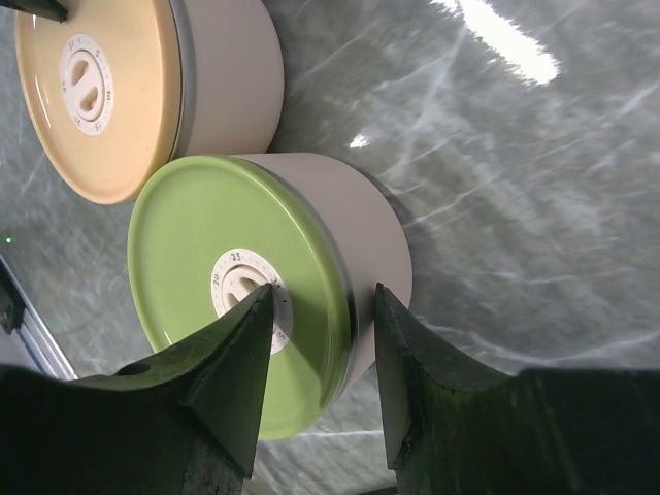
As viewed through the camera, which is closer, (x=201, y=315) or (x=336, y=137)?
(x=201, y=315)

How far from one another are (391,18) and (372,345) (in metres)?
0.134

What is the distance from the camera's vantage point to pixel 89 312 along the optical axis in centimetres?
38.4

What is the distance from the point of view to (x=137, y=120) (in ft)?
0.521

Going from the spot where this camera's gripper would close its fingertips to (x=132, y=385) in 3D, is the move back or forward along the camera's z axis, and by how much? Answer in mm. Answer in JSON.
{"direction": "back", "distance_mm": 88}

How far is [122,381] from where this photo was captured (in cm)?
6.4

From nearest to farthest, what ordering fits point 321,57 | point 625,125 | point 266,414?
point 625,125
point 266,414
point 321,57

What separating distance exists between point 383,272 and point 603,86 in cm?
10.0

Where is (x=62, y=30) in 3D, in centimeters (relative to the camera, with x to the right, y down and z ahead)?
(-12.2, -9.5, 17.7)

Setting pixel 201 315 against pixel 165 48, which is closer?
pixel 165 48

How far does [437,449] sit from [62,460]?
1.89 inches

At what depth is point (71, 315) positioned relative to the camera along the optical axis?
40.5cm

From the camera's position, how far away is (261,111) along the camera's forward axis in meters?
0.187

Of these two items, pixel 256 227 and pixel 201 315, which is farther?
pixel 201 315

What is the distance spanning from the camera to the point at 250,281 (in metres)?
0.153

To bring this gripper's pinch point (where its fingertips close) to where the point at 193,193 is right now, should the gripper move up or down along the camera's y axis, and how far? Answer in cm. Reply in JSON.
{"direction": "up", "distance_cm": 3.8}

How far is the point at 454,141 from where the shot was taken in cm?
16.6

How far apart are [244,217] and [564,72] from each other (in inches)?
4.82

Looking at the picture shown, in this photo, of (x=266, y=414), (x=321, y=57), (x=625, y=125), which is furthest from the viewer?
(x=321, y=57)

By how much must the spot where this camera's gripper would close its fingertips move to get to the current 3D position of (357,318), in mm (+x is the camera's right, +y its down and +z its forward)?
(12, 6, -14)

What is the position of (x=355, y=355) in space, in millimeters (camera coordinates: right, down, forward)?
(6, 38, 139)

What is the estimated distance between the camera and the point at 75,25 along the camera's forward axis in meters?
0.172

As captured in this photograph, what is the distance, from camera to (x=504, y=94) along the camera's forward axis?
15.2 centimetres

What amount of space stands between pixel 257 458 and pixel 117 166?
0.737ft

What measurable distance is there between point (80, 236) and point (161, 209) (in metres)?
0.249

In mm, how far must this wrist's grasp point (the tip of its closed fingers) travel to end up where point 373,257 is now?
24

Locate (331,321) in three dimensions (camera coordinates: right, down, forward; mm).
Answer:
(-2, 24, 129)
